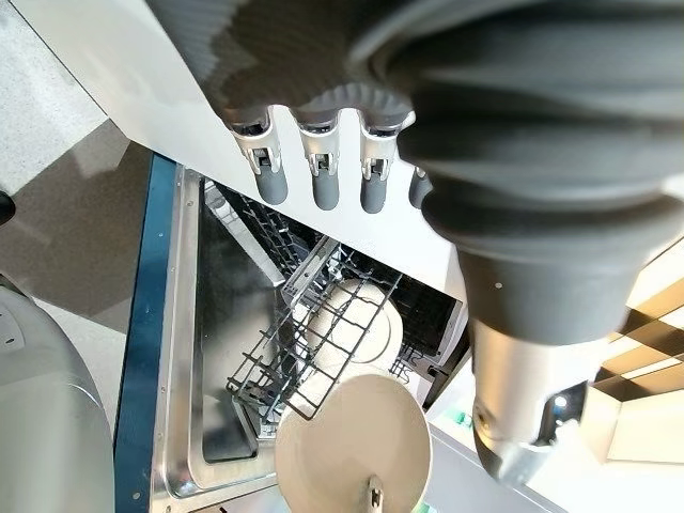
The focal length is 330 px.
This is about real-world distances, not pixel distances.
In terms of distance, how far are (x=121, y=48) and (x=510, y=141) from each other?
50.7cm

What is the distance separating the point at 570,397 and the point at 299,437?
43.2 centimetres

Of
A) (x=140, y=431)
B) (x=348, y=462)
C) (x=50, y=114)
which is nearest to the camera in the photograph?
(x=140, y=431)

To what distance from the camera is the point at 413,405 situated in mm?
448

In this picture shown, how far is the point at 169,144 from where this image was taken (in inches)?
20.72

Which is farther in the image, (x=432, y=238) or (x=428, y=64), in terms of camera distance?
(x=432, y=238)

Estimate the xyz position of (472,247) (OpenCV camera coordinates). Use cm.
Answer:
(2.3, -0.5, 6.3)

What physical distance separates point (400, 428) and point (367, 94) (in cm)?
44.9

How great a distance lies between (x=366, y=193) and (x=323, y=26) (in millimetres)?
124

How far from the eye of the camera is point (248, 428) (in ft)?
1.68

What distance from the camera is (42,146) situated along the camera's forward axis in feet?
1.91

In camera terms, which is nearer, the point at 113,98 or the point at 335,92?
the point at 335,92

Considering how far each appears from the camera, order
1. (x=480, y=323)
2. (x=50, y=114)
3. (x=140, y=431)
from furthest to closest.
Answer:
(x=50, y=114) → (x=140, y=431) → (x=480, y=323)

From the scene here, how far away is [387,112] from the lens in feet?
0.35

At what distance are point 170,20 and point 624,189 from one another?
9.0 centimetres

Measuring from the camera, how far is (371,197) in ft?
0.60

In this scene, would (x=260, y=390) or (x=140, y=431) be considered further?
(x=260, y=390)

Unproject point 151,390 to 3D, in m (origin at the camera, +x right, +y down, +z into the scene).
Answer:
(-0.221, 0.129, 0.379)

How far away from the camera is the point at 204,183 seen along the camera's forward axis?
60.5 centimetres

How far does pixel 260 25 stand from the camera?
0.07 metres

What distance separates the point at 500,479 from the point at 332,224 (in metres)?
0.39

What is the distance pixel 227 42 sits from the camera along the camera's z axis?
7.3 centimetres

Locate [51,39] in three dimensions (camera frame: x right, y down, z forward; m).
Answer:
(-0.404, -0.323, 0.453)
